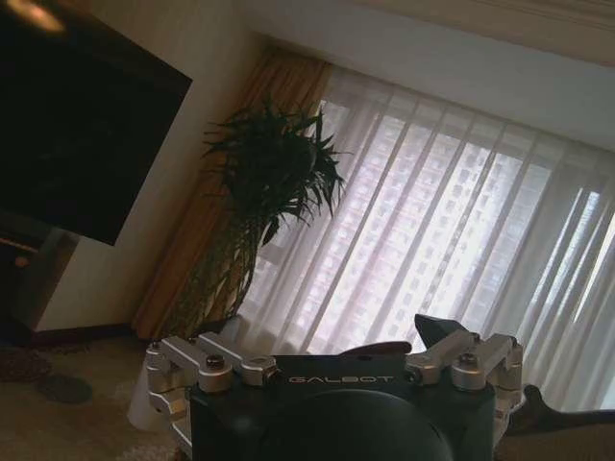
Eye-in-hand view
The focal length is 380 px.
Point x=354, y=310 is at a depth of 2.42m.
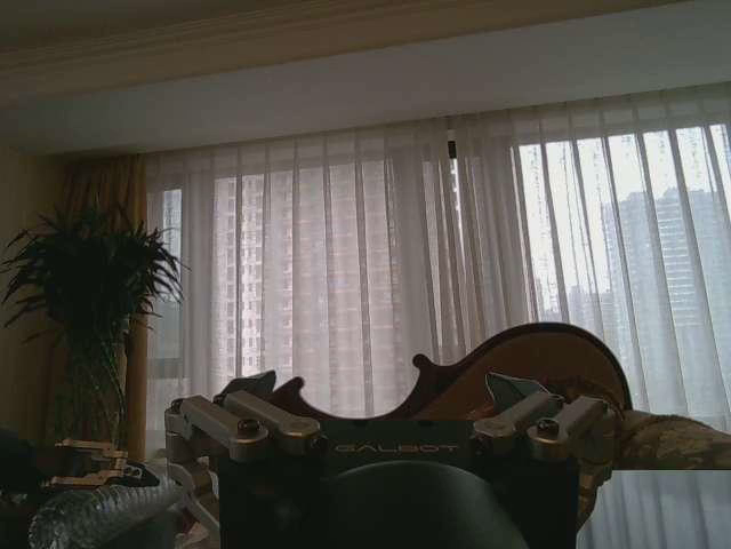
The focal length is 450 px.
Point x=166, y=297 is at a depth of 2.78m.
